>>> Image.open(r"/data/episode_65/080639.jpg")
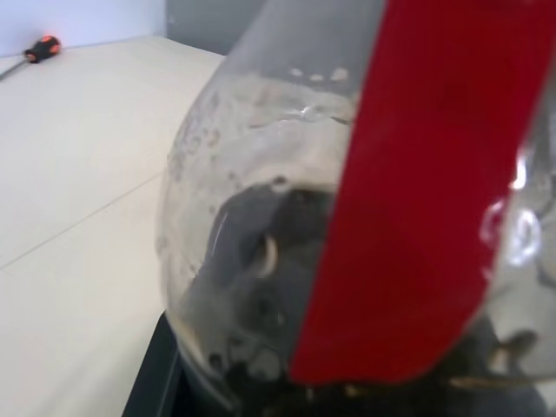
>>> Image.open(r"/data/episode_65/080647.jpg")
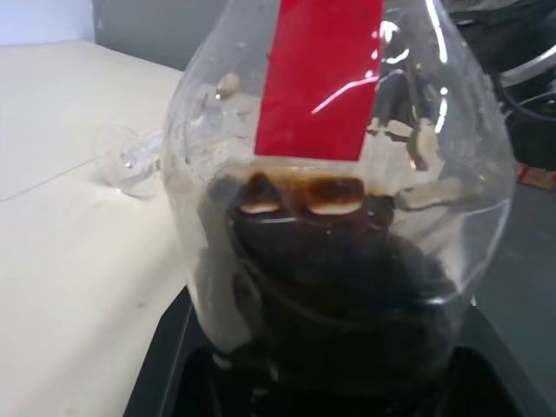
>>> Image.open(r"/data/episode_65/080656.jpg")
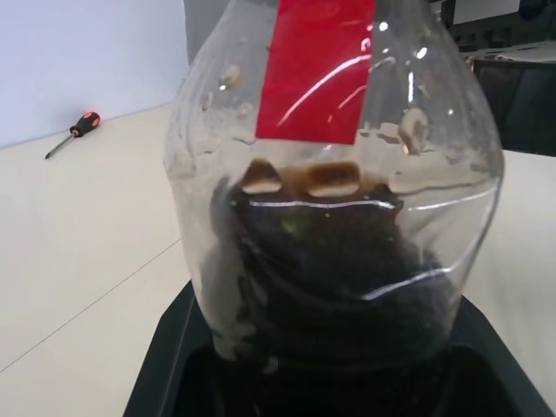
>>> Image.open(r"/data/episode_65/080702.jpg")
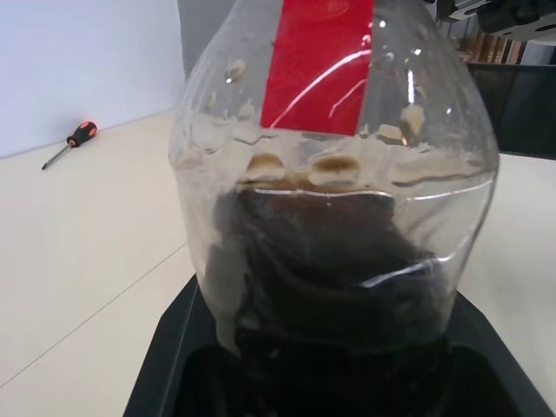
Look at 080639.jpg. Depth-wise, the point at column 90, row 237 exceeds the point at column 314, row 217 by fourteen centimetres.
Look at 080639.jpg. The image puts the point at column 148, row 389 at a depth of six centimetres.
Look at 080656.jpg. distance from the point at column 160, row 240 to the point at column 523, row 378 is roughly twenty-eight centimetres
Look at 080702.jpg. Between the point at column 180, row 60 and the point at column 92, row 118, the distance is twenty-five centimetres.
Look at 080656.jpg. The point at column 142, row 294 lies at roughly twenty-five centimetres from the camera.
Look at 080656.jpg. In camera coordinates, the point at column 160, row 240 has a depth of thirty-one centimetres.
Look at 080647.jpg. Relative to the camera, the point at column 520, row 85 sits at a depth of twenty-three centimetres.
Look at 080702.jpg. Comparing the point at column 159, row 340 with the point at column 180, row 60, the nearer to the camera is the point at column 159, row 340.
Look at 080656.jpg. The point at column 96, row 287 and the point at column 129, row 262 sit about three centimetres from each other.
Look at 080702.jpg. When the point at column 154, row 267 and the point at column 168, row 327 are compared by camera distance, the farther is the point at column 154, row 267.
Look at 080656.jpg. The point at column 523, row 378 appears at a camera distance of seven centimetres.
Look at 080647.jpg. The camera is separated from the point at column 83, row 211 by twenty-eight centimetres.
